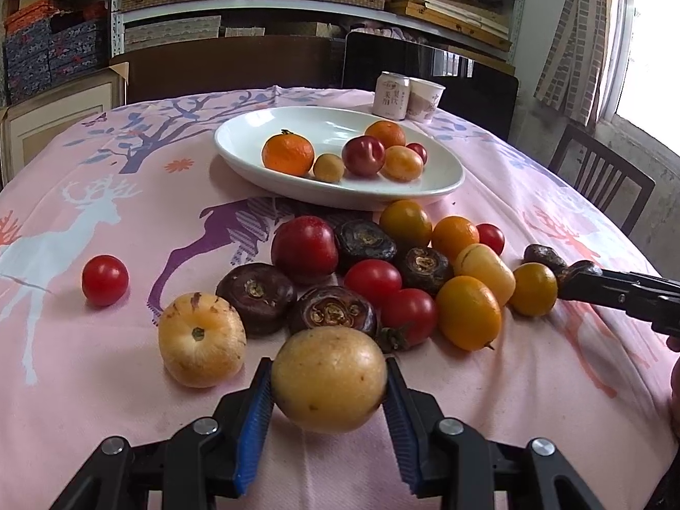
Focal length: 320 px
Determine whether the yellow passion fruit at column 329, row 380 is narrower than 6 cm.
yes

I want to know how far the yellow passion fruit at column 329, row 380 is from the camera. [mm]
around 94 mm

